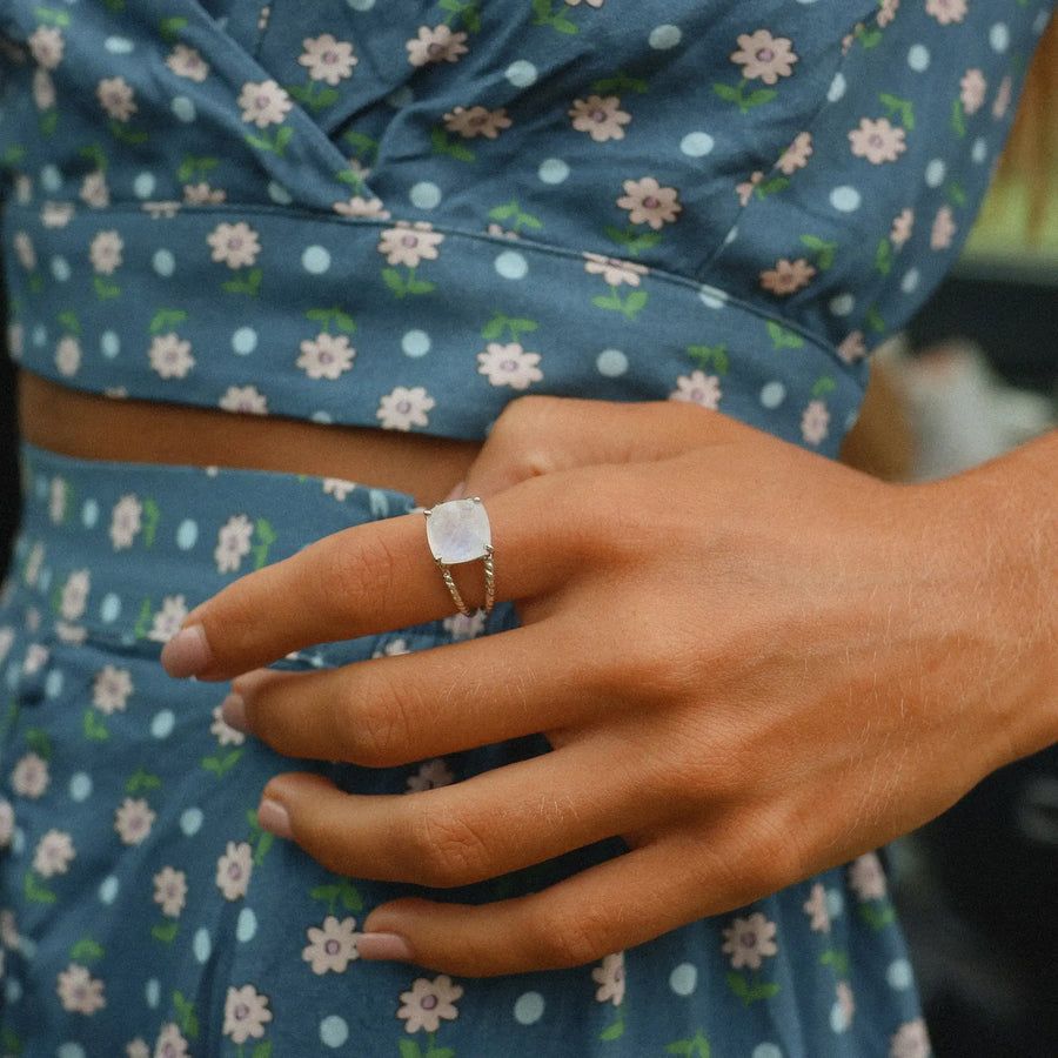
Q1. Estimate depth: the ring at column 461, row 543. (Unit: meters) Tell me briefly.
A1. Maybe 0.251m.

